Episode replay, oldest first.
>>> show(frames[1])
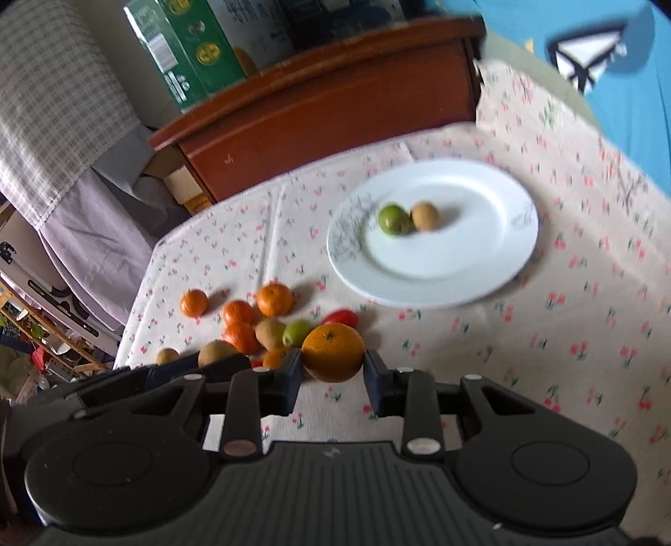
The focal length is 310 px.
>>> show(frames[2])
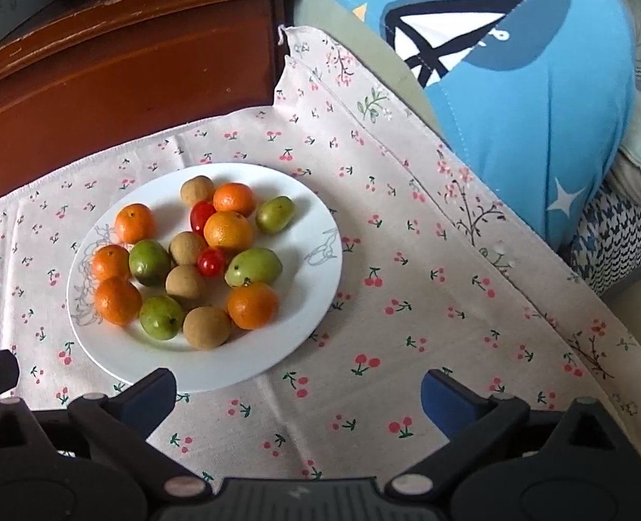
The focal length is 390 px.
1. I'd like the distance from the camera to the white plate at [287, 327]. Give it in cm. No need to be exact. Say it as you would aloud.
twenty-three centimetres
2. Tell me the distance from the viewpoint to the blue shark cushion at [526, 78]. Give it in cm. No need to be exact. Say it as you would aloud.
fifteen centimetres
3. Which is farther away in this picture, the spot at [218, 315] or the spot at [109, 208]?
the spot at [109, 208]
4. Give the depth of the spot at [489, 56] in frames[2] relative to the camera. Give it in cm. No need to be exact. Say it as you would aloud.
sixteen centimetres
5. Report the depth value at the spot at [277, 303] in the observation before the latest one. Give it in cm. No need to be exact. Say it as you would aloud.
twenty-eight centimetres
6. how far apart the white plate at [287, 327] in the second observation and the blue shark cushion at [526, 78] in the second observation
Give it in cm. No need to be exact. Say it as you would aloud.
nineteen centimetres
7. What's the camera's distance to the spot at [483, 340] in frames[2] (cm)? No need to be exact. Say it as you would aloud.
twenty-three centimetres
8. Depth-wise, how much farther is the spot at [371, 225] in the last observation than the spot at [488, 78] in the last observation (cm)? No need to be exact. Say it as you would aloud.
thirteen centimetres
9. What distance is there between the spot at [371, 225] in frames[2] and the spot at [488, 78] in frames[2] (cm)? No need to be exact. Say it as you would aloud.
sixteen centimetres
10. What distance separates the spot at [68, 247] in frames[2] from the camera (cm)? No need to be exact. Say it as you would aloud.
twenty-eight centimetres
